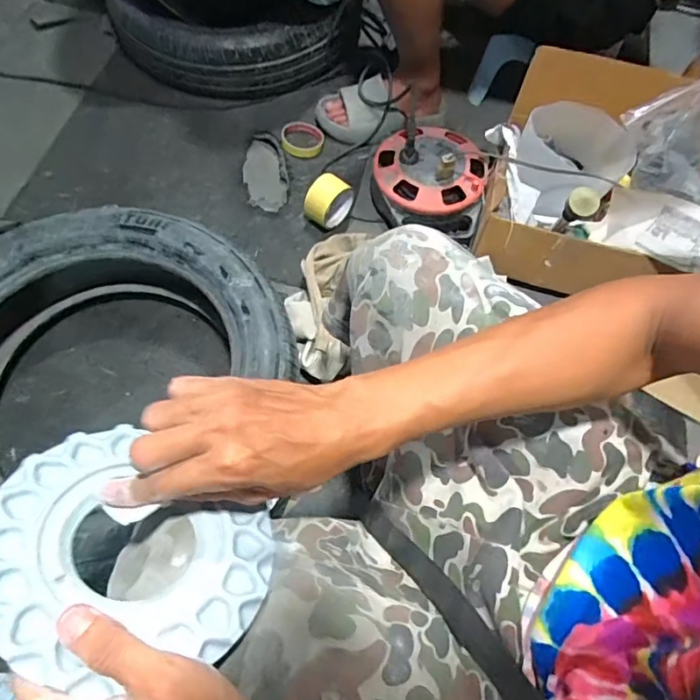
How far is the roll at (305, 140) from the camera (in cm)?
105.7
